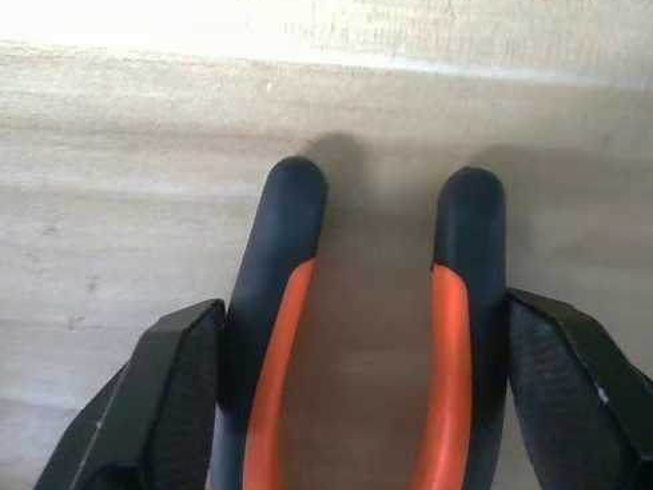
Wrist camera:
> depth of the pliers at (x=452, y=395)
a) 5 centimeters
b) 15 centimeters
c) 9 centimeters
c
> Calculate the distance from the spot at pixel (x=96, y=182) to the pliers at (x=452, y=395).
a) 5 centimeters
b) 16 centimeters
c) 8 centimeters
c
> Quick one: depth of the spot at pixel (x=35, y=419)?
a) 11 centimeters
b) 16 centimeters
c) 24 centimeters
a
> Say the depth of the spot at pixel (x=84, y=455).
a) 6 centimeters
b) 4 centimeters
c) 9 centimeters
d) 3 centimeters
a
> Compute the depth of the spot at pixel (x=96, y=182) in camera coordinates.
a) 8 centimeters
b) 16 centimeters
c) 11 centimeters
c
